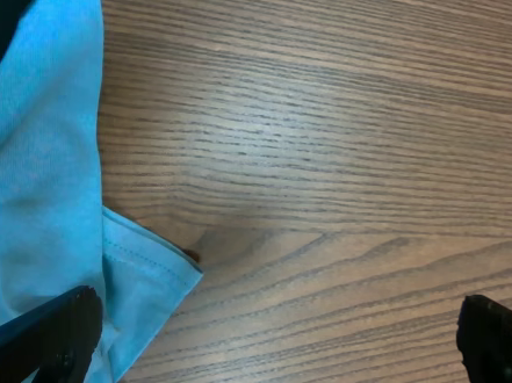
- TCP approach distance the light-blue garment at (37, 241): 6.1 centimeters
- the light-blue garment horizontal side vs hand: left
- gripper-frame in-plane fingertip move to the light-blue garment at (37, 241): 10.5 centimeters to the left, 2.5 centimeters down
